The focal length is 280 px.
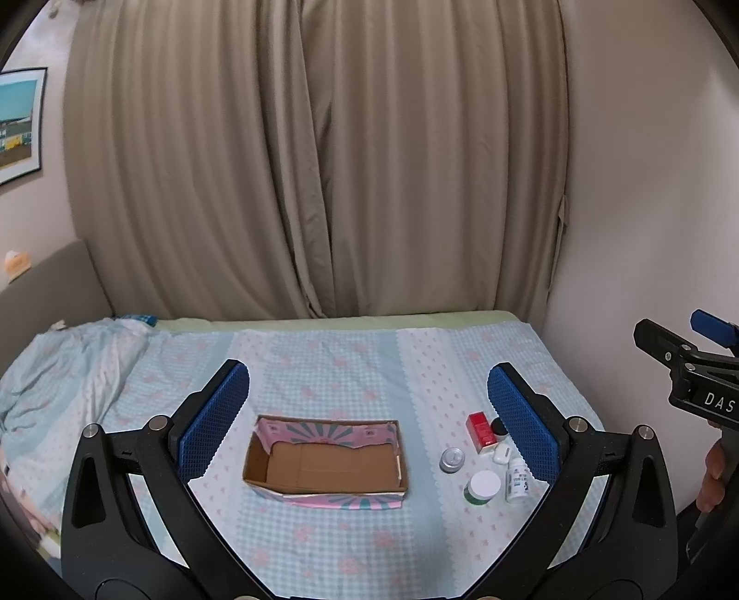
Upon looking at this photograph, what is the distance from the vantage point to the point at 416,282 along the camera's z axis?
101.1cm

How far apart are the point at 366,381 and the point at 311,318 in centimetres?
40.9

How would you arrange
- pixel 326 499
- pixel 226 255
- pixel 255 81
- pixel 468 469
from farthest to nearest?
pixel 226 255 → pixel 255 81 → pixel 468 469 → pixel 326 499

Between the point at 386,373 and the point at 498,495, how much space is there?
1.552 ft

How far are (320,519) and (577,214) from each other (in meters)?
1.189

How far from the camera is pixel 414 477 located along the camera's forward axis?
0.515 meters

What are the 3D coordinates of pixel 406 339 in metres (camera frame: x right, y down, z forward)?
(0.118, 0.185, 0.934)

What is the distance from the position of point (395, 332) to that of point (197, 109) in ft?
3.387

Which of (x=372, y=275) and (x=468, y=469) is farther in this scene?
(x=372, y=275)

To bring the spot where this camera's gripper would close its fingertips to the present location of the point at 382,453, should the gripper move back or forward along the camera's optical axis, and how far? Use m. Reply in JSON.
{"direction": "forward", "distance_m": 0.442}

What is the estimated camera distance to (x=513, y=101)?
2.489 ft

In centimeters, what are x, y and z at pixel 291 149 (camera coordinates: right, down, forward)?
(-24.7, -41.5, 78.9)

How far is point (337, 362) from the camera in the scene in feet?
2.778

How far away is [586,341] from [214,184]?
1.403 m

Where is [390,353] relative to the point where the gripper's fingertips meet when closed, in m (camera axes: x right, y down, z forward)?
(0.061, 0.186, 0.752)

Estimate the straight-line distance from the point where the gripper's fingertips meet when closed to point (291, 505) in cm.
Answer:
55.7

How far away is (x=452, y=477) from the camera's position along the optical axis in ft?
1.656

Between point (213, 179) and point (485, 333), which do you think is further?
point (485, 333)

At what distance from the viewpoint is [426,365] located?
0.830 meters

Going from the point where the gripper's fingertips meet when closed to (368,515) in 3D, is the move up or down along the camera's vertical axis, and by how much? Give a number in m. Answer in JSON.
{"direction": "down", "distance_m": 0.434}

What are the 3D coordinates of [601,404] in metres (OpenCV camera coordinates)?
(0.780, 0.412, 0.664)

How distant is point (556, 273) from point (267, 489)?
46.24 inches

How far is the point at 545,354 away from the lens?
2.724 feet

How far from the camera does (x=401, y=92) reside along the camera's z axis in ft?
2.372

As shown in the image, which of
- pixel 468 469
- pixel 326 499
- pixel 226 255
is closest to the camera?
pixel 326 499

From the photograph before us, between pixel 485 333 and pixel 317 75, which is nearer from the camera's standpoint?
pixel 317 75

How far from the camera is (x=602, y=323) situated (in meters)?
0.708
